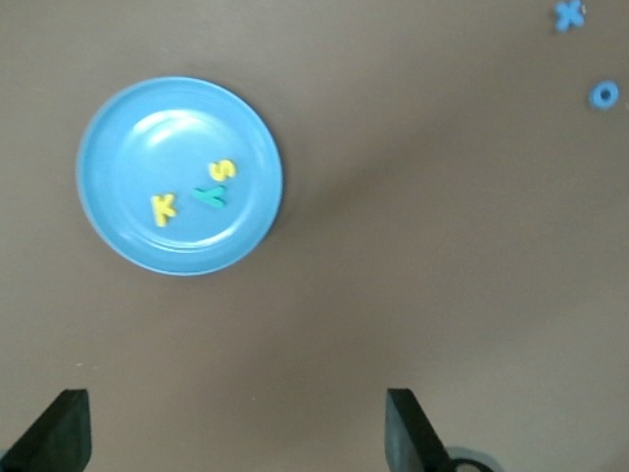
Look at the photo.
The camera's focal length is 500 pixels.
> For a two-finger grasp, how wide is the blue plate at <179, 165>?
7.9 in
